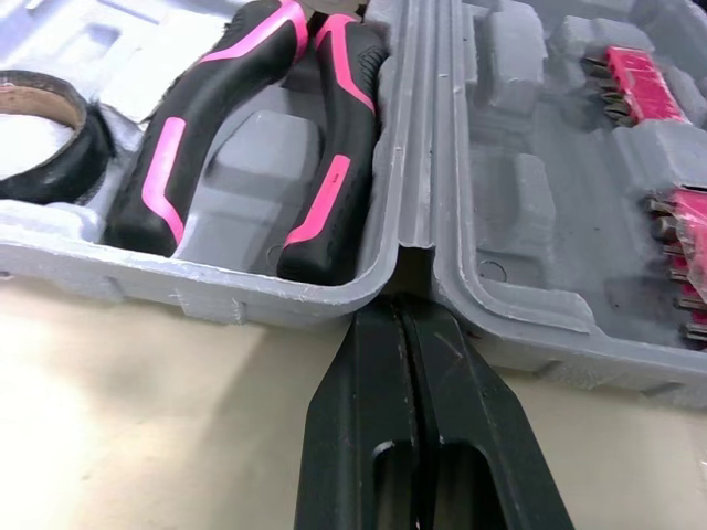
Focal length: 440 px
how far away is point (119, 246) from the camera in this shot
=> 3.6 inches.
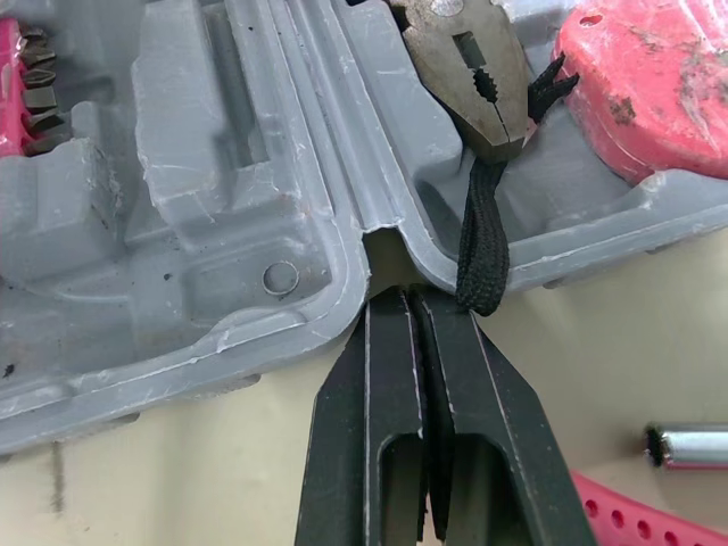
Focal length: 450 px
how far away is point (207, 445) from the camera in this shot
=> 3.6 inches.
